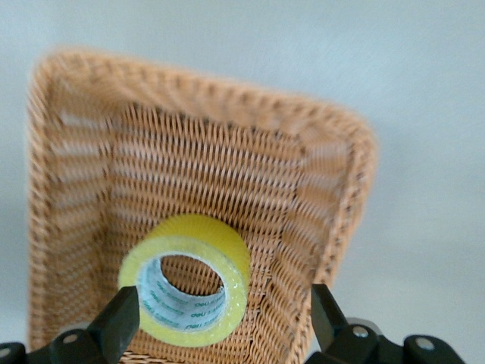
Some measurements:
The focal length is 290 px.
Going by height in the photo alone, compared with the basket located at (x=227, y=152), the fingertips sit lower.
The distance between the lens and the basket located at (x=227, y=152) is 25.8cm.
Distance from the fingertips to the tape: 14.9cm.
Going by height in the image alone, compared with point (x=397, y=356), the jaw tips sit higher.
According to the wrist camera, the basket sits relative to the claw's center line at 7.6cm up.
